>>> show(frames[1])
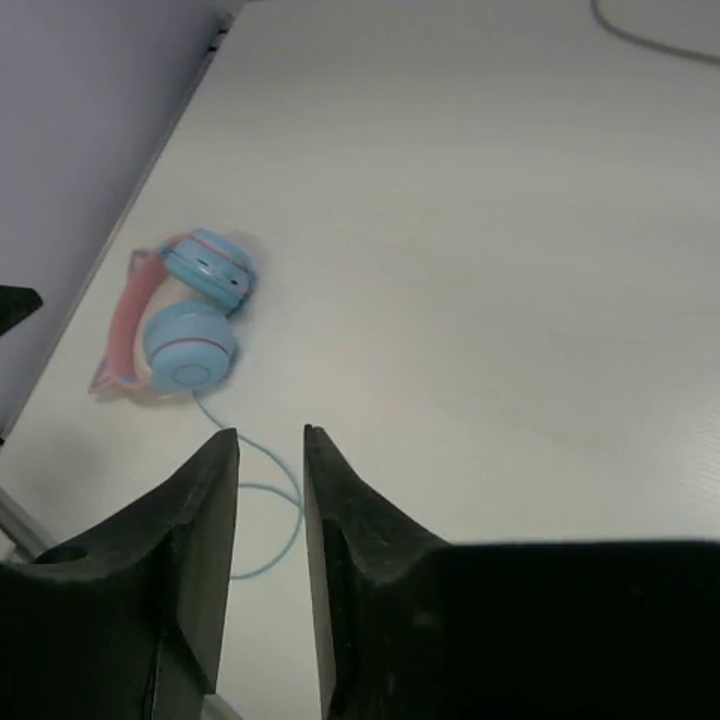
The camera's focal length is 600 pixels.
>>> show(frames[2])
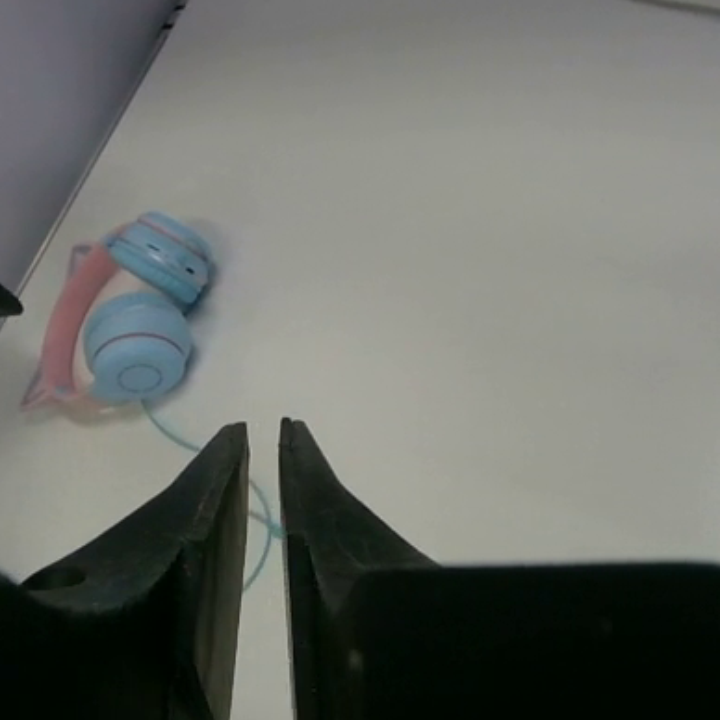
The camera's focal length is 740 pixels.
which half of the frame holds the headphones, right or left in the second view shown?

left

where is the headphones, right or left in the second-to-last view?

left

